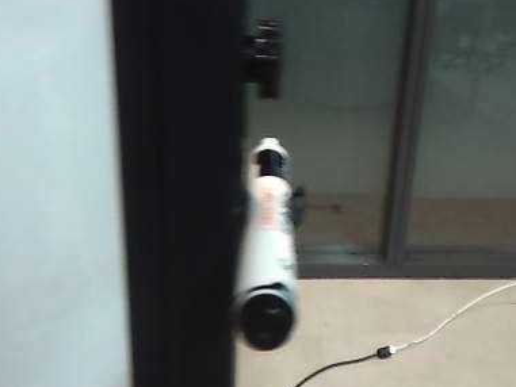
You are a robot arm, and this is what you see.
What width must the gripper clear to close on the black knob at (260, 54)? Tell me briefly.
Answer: Looks like 1.0 cm.
